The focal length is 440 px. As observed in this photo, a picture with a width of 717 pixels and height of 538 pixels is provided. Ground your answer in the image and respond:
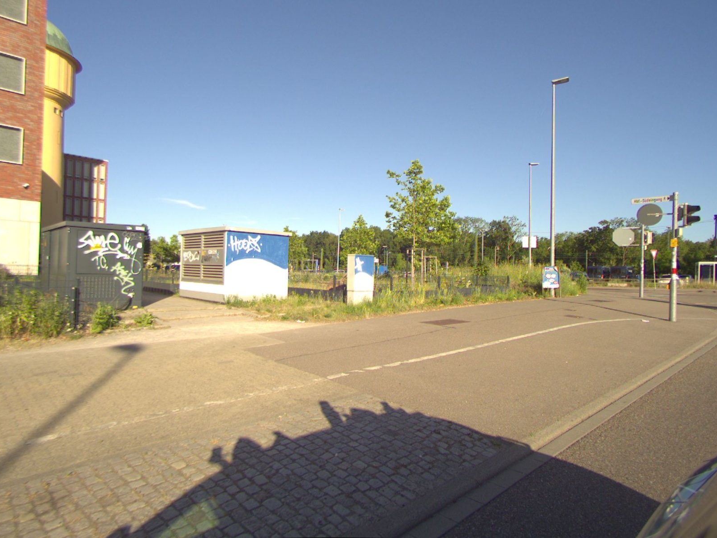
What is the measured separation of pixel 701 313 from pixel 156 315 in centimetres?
1521

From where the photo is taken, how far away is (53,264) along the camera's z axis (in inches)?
395

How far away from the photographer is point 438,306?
509 inches

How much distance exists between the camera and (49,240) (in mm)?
10091

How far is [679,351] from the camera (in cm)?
803

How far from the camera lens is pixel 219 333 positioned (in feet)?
26.1

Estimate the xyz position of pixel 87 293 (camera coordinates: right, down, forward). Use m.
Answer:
(-5.69, 0.50, 9.03)

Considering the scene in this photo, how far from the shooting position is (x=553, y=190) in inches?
737

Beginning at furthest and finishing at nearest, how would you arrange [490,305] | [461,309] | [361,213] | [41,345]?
1. [361,213]
2. [490,305]
3. [461,309]
4. [41,345]

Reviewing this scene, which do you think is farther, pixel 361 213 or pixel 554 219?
pixel 361 213

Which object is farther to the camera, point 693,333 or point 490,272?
point 490,272

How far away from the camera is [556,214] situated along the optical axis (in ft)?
61.2

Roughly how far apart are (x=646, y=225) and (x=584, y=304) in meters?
10.7

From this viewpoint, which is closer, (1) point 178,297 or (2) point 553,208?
(1) point 178,297

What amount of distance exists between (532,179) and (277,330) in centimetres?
2887

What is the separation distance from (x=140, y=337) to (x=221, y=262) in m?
4.19

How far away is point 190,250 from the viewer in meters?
12.8

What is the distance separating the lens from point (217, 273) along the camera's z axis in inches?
459

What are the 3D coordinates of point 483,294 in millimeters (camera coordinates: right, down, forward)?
(4300, 837, 15666)

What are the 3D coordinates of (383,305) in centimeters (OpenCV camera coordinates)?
(64, 93, 1169)

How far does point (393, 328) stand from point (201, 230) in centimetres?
633

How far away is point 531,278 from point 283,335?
17760 millimetres

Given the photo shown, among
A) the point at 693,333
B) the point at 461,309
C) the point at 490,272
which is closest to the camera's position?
the point at 693,333
